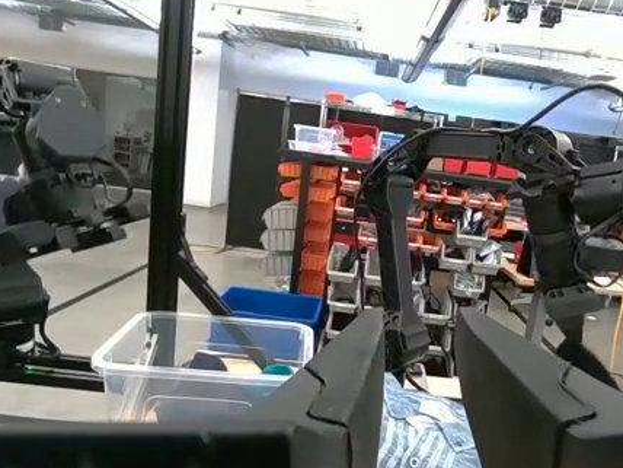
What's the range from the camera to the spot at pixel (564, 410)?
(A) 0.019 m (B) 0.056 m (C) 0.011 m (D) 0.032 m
(B) 0.056 m
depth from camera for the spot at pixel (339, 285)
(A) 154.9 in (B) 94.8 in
(B) 94.8 in
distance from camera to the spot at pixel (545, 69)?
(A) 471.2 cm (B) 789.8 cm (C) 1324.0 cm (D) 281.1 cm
(A) 471.2 cm
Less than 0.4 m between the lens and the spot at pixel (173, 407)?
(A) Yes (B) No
(B) No
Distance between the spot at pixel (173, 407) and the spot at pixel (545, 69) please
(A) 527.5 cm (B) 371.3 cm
(A) 527.5 cm
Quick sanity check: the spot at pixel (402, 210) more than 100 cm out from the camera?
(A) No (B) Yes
(A) No
